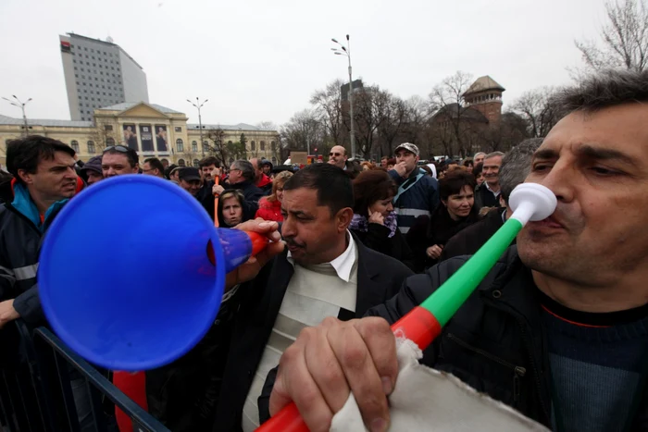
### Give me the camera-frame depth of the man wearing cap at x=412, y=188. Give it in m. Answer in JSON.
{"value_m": 3.593}

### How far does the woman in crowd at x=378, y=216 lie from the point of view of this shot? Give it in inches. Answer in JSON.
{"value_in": 104.0}

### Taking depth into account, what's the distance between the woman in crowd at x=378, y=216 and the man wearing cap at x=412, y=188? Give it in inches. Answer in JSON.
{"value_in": 42.5}

